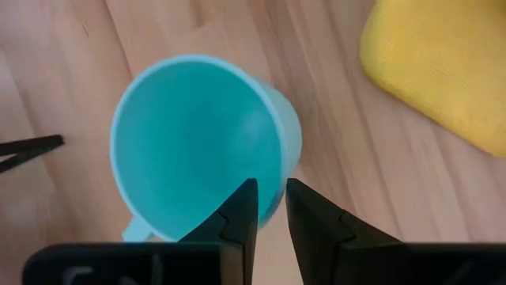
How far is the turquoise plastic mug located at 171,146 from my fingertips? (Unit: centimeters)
Something like 7.2 centimeters.
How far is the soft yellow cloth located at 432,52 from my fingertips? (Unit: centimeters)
Something like 12.5 centimeters.
